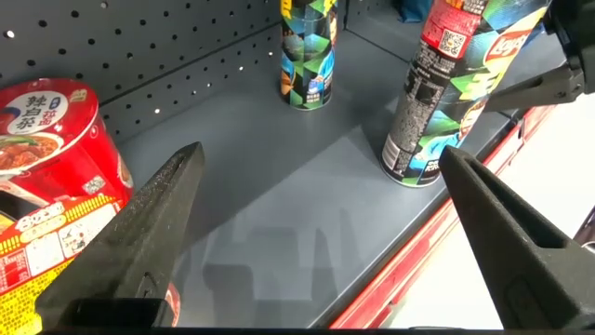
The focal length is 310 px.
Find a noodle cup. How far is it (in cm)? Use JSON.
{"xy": [60, 159], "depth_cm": 21.4}
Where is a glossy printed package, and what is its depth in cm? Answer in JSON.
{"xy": [478, 31], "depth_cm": 19.1}
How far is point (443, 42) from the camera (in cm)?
20.8
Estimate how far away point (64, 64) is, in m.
0.269
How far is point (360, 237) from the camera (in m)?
0.289
